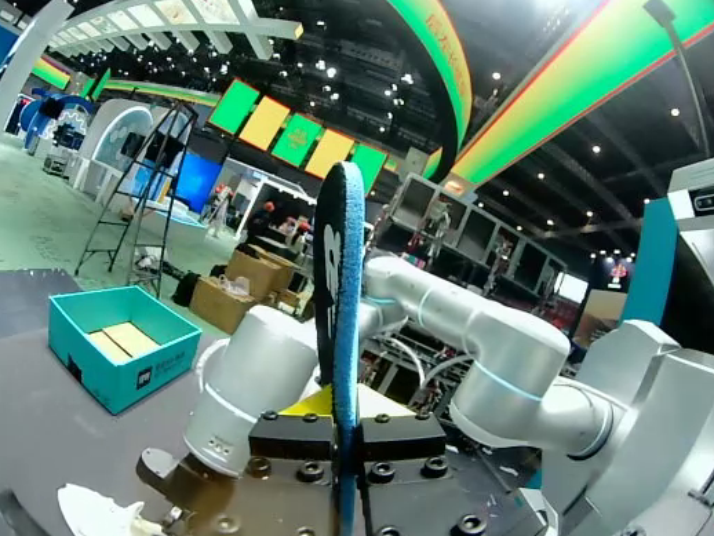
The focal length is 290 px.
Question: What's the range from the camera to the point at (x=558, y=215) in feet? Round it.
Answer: 19 feet

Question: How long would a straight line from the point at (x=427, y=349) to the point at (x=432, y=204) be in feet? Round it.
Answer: 4 feet

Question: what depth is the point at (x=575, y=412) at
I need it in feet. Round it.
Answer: 1 foot

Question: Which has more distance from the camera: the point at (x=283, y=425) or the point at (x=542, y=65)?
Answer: The point at (x=542, y=65)

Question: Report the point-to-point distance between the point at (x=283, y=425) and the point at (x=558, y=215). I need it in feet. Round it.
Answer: 26 feet

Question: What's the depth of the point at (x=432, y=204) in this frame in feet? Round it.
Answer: 8 feet

